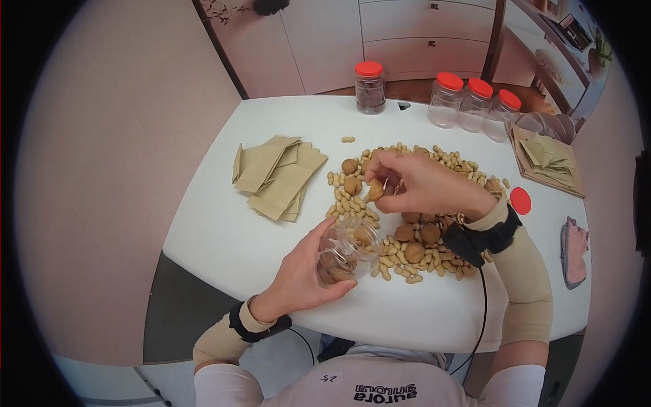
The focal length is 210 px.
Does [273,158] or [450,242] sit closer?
[450,242]

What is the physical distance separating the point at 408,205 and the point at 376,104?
13.68 inches

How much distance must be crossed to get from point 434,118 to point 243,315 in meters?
0.554

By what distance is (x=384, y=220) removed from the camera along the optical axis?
363 mm

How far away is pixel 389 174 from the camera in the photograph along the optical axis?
0.898 ft

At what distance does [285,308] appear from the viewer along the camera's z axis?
0.793 feet

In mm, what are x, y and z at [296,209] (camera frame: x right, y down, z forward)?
(-67, 9, 387)

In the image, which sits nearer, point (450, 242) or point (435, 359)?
point (450, 242)

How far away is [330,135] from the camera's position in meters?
0.475

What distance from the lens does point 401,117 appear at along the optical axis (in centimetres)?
46.9

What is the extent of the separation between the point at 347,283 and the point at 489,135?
50.4 cm

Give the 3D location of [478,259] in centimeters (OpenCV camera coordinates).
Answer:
(18.9, 7.1, 21.2)

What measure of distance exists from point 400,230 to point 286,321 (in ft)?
0.795

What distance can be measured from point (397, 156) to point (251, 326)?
0.930 feet

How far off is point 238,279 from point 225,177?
0.239 m

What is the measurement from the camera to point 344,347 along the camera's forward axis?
0.366m

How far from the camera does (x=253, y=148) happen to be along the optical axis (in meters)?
0.479

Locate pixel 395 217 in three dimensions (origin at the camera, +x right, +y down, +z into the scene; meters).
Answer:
(0.114, 0.023, 0.362)

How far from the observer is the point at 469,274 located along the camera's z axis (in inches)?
11.05

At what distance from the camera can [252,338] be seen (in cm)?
24.5
